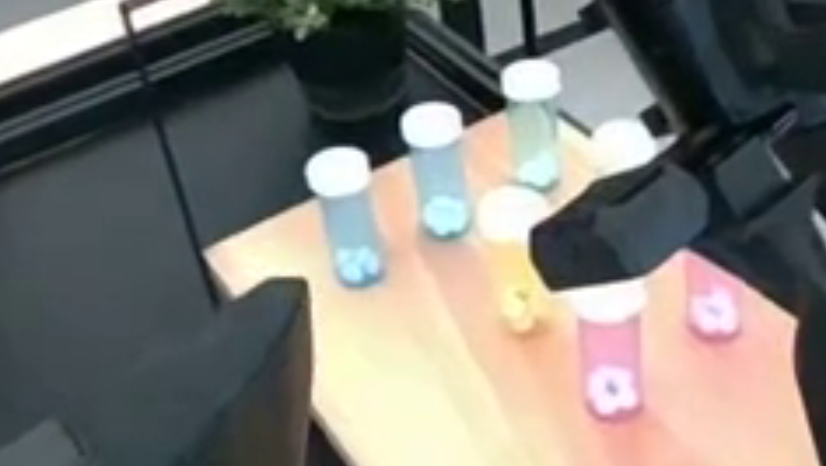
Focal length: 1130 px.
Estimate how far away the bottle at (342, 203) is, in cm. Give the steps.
Actual size ≈ 6.5 cm
Edge pixels: (333, 147), (356, 286)
Size in the image = √((356 - 333)² + (286 - 147)²) = 141 px
Distance = focal length · actual size / size in the image = 1130 · 6.5 / 141 = 52.1 cm
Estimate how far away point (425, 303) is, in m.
0.493
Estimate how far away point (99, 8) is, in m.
0.845
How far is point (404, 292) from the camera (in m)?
0.499
